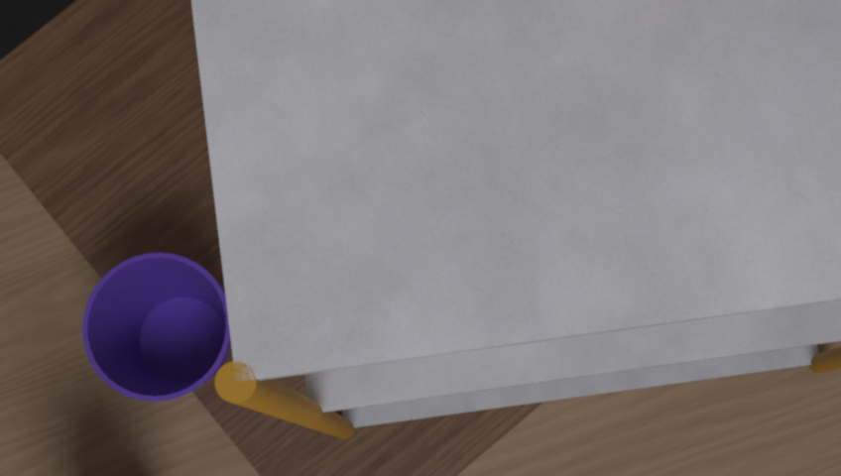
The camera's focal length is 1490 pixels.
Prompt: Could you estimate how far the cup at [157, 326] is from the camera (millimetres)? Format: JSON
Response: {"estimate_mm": 955}

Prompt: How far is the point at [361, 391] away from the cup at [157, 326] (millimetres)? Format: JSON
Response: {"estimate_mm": 296}

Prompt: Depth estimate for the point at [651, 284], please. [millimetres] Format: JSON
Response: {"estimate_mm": 450}

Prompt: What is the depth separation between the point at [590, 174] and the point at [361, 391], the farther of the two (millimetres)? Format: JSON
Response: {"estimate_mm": 240}

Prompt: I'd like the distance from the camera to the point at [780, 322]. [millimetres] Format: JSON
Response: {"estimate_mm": 698}

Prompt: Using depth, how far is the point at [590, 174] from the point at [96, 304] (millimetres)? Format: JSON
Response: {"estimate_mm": 490}

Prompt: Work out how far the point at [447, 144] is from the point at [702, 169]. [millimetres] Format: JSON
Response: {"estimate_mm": 78}

